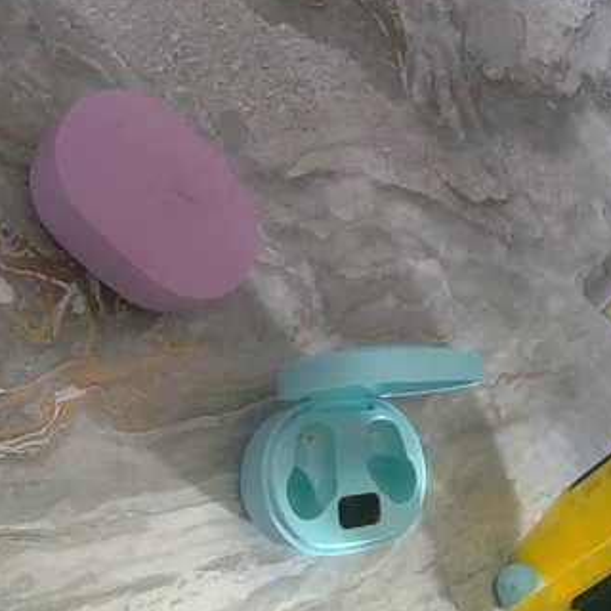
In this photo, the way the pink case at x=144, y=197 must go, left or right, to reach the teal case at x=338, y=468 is right.
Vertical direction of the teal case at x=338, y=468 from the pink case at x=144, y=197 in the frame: down
